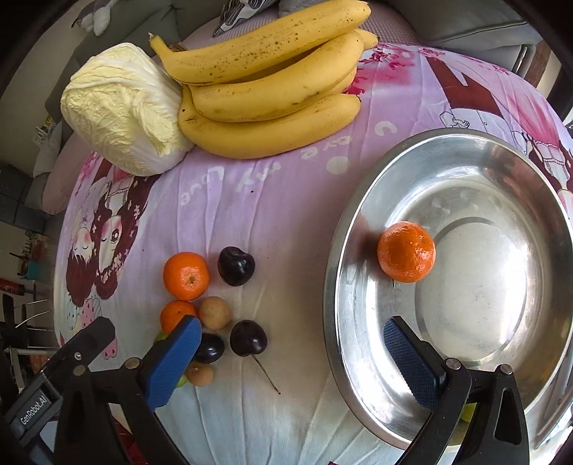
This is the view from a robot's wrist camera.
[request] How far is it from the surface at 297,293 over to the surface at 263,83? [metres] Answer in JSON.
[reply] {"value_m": 0.164}
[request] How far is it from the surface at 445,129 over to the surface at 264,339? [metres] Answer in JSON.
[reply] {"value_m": 0.203}
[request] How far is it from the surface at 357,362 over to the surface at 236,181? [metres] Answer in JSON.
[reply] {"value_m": 0.177}
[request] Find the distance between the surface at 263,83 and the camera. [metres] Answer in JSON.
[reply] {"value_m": 0.133}
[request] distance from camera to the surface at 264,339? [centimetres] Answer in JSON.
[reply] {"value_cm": 14.9}
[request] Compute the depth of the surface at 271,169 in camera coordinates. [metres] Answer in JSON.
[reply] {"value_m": 0.184}
